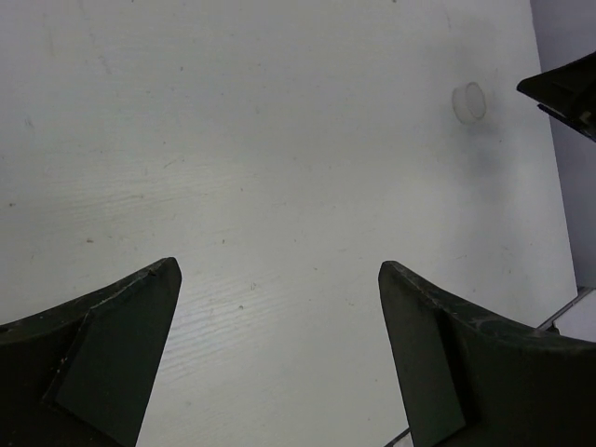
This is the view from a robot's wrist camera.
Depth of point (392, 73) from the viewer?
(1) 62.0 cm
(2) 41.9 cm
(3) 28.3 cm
2
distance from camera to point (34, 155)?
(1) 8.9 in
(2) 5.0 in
1
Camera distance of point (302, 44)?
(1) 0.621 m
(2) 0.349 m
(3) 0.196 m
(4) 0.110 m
2
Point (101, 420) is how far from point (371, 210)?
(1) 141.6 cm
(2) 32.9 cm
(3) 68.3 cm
2
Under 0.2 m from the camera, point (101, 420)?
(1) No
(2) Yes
2
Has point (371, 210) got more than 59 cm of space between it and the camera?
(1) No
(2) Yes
1
